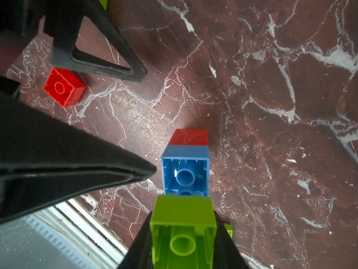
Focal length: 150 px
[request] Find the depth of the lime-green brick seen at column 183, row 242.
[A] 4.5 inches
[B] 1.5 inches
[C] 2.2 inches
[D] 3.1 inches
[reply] [D] 3.1 inches
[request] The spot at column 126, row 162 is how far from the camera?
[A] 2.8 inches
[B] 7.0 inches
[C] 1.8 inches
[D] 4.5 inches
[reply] [A] 2.8 inches
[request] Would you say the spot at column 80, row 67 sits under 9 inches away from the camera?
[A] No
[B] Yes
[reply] [B] Yes
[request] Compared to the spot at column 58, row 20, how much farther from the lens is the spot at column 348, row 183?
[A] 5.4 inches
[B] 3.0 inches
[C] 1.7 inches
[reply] [B] 3.0 inches
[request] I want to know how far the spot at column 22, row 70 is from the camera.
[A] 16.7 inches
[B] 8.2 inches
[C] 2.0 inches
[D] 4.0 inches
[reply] [B] 8.2 inches
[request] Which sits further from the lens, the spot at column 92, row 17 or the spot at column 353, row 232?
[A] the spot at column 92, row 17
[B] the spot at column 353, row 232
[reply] [B] the spot at column 353, row 232
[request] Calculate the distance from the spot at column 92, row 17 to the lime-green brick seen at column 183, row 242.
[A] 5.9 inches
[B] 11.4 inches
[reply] [A] 5.9 inches
